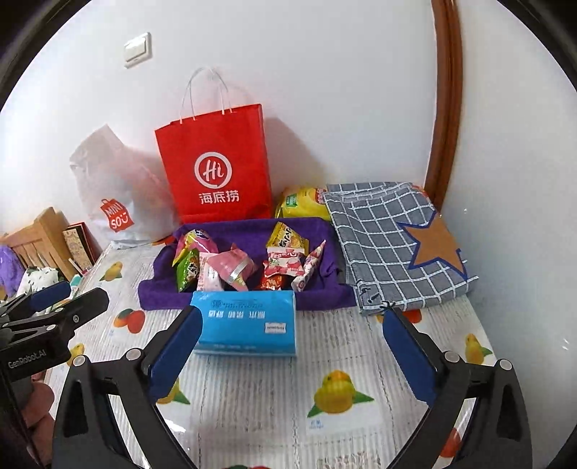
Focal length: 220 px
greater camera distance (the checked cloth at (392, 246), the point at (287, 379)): checked cloth at (392, 246)
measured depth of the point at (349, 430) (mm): 196
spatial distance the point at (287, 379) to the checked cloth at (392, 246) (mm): 313
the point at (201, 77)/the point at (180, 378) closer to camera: point at (180, 378)
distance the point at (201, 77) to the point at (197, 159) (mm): 221
